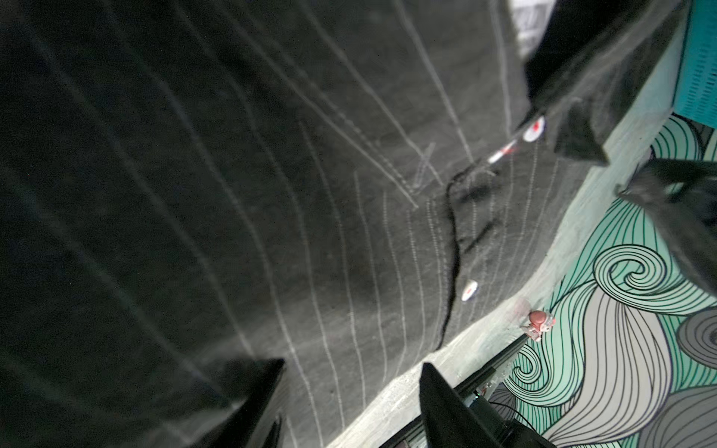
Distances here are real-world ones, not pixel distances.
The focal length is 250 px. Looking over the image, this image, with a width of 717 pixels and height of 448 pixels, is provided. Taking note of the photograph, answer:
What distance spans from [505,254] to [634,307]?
2.123 ft

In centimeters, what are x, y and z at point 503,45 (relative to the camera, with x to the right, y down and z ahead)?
(3.5, -4.0, 5.7)

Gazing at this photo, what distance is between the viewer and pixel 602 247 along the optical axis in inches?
21.86

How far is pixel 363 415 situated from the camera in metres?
0.224

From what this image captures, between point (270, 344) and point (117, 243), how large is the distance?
0.162 feet

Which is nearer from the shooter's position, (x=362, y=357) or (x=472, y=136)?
(x=472, y=136)

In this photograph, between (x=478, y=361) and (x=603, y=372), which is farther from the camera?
(x=603, y=372)

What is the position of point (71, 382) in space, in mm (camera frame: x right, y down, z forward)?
(-61, 31, 54)

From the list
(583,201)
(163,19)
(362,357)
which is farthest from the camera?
(583,201)

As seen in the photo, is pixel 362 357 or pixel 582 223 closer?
pixel 362 357

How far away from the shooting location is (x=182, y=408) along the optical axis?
0.071 m

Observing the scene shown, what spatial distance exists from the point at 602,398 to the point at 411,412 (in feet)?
1.923

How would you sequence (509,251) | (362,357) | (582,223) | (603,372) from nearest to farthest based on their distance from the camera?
(362,357) → (509,251) → (582,223) → (603,372)

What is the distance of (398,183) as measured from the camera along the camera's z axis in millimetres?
78

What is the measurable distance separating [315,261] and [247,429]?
0.043m

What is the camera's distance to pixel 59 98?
0.040 metres

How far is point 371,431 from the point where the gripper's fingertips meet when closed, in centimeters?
22.0

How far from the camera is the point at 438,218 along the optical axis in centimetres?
10.7

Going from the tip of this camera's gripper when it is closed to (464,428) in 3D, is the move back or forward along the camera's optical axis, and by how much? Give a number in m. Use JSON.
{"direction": "back", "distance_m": 0.032}

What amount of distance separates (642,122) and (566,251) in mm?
200

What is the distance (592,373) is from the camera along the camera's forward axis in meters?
0.593

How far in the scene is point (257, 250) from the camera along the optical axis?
0.217 feet

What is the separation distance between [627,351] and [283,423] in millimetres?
788

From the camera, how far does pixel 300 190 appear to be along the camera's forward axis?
64 millimetres

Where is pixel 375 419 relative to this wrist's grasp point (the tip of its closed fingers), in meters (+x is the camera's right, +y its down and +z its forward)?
(0.022, 0.122, 0.152)

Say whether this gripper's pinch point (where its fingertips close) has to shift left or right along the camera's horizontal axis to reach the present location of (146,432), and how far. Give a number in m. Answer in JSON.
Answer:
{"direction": "left", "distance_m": 0.055}

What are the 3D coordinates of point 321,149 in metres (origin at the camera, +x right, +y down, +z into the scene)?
(-0.008, -0.018, 0.062)
